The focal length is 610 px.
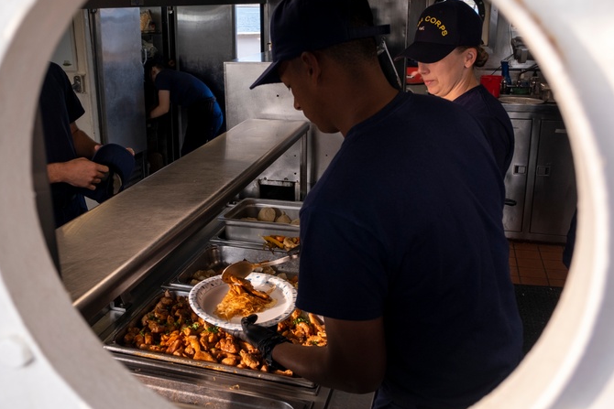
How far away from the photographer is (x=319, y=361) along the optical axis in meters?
1.62

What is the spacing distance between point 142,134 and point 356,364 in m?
5.50

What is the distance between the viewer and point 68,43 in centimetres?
541

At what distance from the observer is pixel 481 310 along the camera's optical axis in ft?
5.10

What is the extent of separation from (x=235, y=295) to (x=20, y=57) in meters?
1.65

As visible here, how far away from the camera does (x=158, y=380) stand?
1848 millimetres

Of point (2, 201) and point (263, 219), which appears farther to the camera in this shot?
point (263, 219)

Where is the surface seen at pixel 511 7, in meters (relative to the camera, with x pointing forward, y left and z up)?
(0.53, -0.18, 0.17)

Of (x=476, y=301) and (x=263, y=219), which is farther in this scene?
(x=263, y=219)

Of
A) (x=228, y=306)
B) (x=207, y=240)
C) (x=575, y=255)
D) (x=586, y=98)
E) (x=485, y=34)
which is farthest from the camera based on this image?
(x=485, y=34)

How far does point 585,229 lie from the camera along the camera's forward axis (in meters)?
0.59

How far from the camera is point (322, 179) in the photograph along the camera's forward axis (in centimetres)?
145

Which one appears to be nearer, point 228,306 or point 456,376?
point 456,376

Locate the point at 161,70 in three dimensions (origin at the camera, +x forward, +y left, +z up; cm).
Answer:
(645, 157, 145)

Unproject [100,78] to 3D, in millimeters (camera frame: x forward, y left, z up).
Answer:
(5646, 1964, 1202)

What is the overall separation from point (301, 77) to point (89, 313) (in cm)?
84

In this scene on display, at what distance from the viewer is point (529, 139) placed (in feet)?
17.3

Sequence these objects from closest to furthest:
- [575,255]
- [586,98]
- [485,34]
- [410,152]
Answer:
[586,98]
[575,255]
[410,152]
[485,34]

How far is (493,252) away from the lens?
1.62 metres

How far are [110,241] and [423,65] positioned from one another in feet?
6.57

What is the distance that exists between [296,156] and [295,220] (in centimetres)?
48

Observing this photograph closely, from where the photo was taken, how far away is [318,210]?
138 centimetres

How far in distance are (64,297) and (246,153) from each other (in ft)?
6.71
